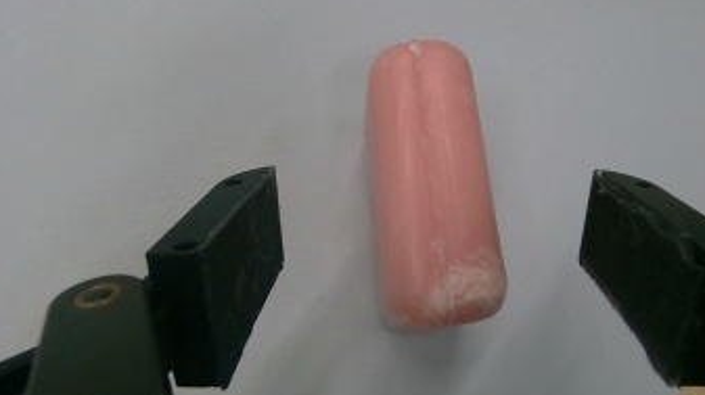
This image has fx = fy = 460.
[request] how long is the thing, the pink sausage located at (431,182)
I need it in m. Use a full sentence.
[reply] The overall length of the pink sausage located at (431,182) works out to 0.079 metres.
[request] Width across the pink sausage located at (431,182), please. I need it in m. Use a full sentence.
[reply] For the pink sausage located at (431,182), the width is 0.032 metres.
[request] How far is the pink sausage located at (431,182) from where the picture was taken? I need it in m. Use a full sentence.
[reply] Looking through the camera, the pink sausage located at (431,182) is about 0.115 metres away.
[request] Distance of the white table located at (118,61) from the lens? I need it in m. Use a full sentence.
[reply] The white table located at (118,61) lies at roughly 0.173 metres from the camera.
